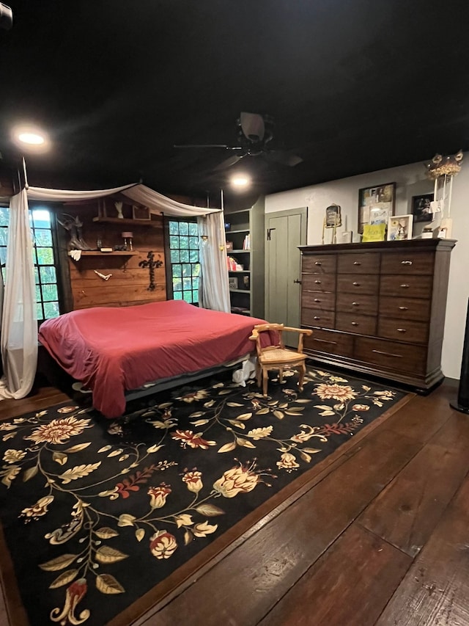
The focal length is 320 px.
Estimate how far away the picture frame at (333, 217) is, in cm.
424.6
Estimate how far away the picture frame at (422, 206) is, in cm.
365.9
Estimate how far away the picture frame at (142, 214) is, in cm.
453.1
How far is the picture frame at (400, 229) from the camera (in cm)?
359.0
